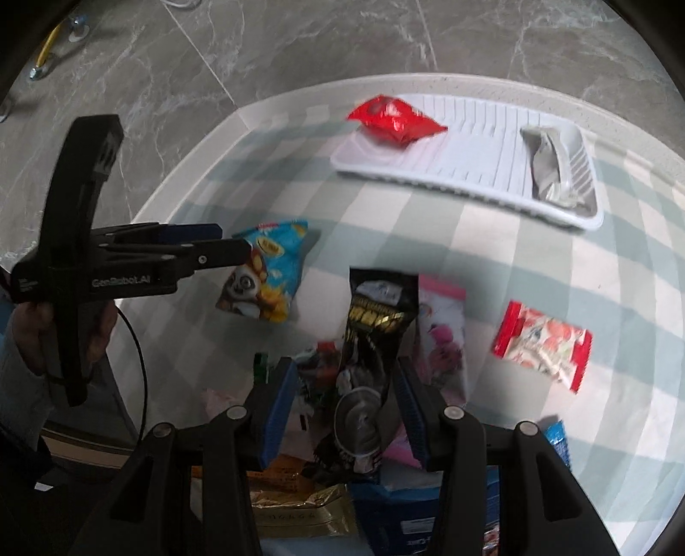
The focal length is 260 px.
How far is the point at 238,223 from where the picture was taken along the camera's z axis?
0.289 meters

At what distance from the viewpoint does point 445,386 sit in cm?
12.4

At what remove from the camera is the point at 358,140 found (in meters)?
0.262

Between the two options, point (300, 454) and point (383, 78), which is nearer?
point (300, 454)

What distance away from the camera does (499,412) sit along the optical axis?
0.120 m

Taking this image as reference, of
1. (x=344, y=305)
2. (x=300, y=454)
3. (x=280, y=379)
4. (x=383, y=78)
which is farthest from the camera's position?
(x=383, y=78)

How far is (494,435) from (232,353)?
0.647 ft

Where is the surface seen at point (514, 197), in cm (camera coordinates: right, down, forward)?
(12.7, -7.2, 15.6)

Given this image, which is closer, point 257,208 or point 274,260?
point 274,260

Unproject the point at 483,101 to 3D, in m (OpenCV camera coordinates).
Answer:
(0.175, -0.240, 0.226)

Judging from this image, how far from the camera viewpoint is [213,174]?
0.400 meters

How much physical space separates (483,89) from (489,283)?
0.883 feet

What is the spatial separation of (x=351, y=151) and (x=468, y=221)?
0.497 feet

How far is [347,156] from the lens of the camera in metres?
0.252

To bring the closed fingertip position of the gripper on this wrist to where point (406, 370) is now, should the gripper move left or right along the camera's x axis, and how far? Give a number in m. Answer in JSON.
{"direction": "right", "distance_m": 0.024}

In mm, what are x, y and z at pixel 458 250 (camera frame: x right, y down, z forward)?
(84, -32, 178)

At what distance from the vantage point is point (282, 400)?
0.088m

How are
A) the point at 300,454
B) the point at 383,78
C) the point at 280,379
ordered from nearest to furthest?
1. the point at 280,379
2. the point at 300,454
3. the point at 383,78

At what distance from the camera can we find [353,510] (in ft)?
0.352

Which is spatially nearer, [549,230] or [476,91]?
[549,230]

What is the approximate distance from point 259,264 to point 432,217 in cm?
14.1

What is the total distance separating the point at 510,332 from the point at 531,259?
0.200ft

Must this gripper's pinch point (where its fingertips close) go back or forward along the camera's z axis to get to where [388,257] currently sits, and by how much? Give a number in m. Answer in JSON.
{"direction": "forward", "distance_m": 0.067}

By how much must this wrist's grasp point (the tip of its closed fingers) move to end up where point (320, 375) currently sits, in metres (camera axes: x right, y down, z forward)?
(-0.015, 0.010, 0.017)

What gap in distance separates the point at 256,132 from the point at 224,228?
11.05 inches

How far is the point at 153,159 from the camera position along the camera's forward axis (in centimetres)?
35.4

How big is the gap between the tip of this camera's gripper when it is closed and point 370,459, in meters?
0.050
